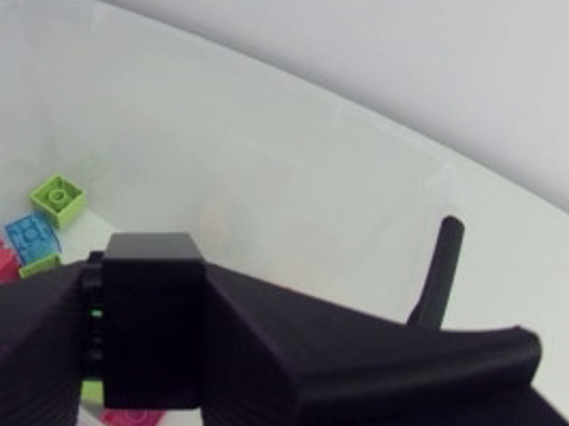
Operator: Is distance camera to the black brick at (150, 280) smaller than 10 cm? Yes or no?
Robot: yes
